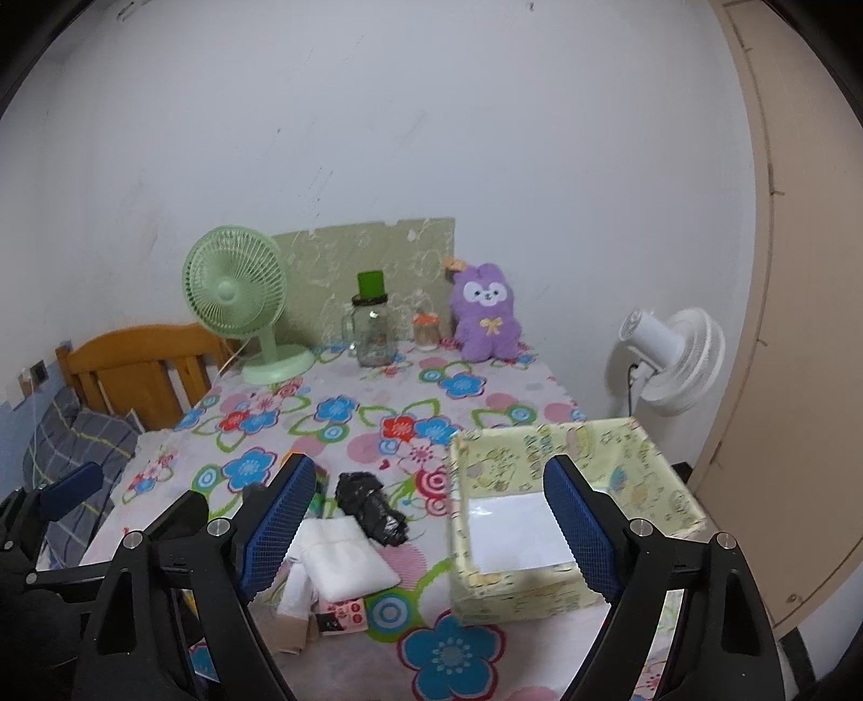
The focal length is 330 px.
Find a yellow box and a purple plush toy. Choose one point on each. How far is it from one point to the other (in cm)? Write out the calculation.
Yellow box: pixel (615, 456), depth ≈ 31.0 cm
Purple plush toy: pixel (486, 327), depth ≈ 64.6 cm
Gap in the image plane ≈ 19.7 cm
Depth gap = 64.6 - 31.0 = 33.6 cm
Total distance = sqrt(gap in the image plane^2 + depth gap^2) = sqrt(19.7^2 + 33.6^2) = 38.9 cm
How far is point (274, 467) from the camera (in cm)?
40.2
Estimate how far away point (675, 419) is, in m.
0.970
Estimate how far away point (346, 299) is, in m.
0.748
